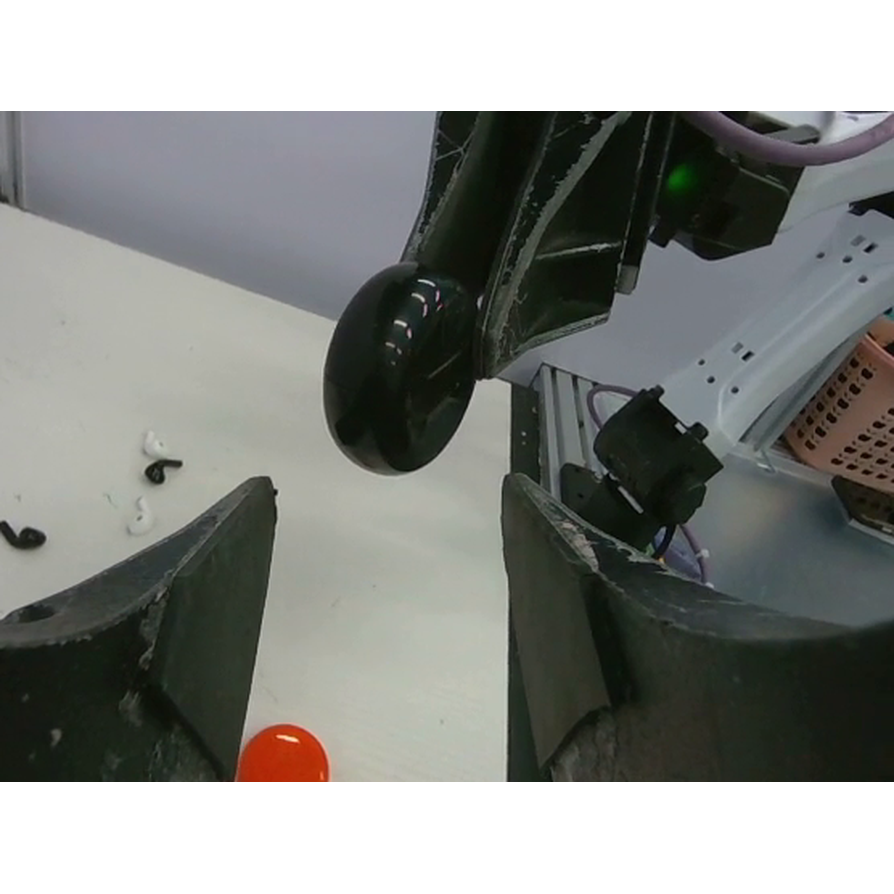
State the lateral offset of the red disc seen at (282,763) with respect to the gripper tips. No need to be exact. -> Left by 2 inches.
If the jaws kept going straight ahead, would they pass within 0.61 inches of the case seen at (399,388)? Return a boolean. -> False
